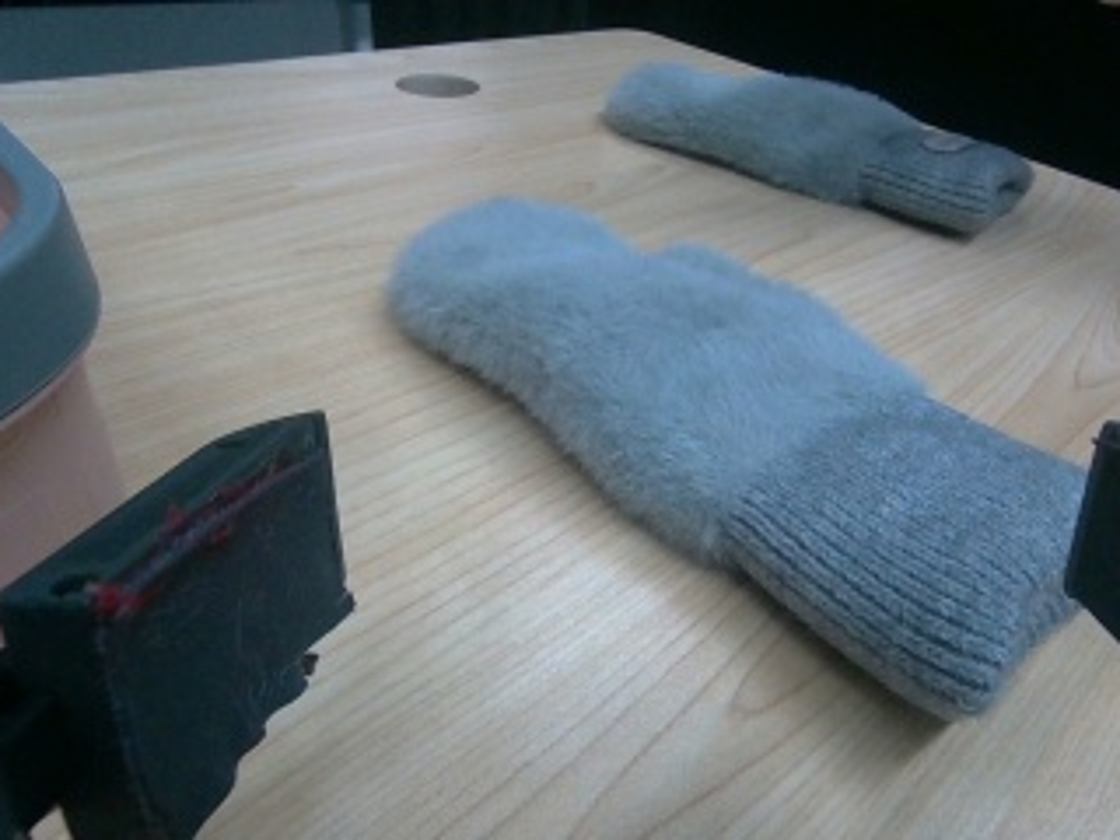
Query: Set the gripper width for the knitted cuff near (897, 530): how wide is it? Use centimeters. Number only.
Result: 6.1
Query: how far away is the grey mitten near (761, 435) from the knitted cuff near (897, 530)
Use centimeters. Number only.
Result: 4.1
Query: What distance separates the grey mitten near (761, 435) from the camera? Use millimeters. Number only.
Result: 181
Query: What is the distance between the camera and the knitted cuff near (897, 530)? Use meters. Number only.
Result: 0.152
